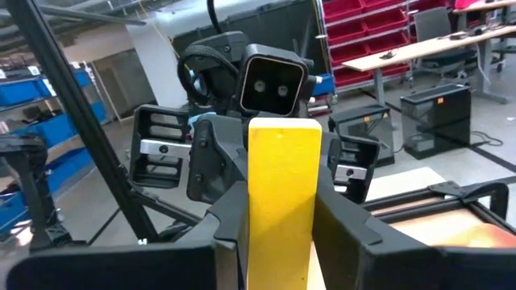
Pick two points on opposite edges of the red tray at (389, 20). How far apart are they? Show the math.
Actual size ≈ 57.1 cm
Opposite edges: (366, 26), (405, 16)
Size in pixels = √((405 - 366)² + (26 - 16)²) = 40 px
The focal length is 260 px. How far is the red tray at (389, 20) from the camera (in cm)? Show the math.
Depth = focal length × actual size / size in pixels = 260 × 57.1 / 40 = 371.1 cm
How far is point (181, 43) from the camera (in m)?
4.634
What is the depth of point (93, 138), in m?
0.509
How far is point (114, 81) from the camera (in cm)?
473.3
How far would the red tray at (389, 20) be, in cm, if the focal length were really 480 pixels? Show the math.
Depth = focal length × actual size / size in pixels = 480 × 57.1 / 40 = 685.2 cm
